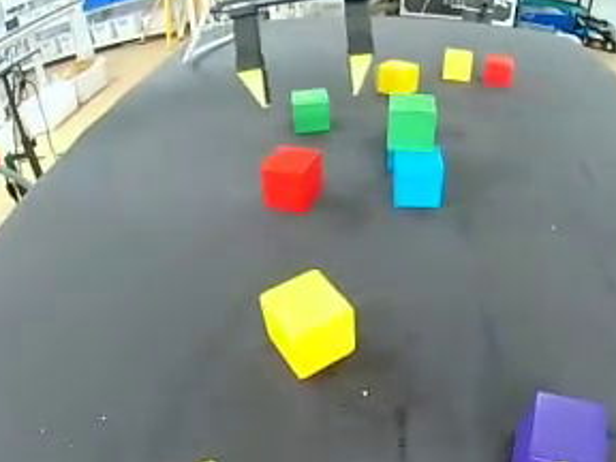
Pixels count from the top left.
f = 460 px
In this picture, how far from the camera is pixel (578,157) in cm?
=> The depth of pixel (578,157) is 32 cm.
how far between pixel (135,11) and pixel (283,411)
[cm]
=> Between pixel (135,11) and pixel (283,411), the distance is 436 cm.
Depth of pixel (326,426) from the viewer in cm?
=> The camera is separated from pixel (326,426) by 17 cm.
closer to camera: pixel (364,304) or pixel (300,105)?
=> Of pixel (364,304) and pixel (300,105), the lower depth value goes to pixel (364,304).
